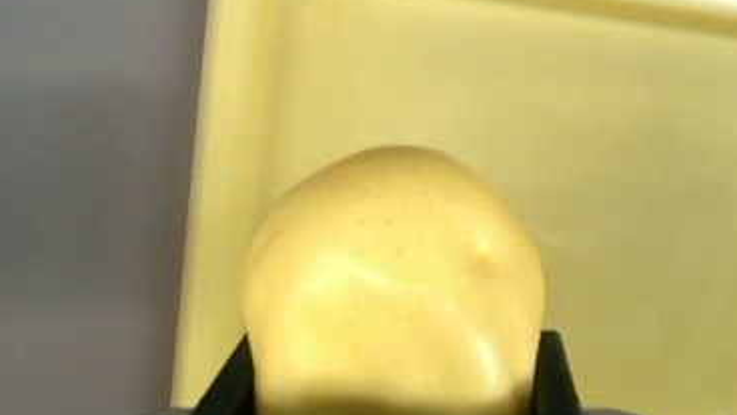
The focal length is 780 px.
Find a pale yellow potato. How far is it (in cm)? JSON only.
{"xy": [393, 277], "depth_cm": 12.8}
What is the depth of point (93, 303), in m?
0.337
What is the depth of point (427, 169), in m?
0.142
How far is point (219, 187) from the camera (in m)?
0.315
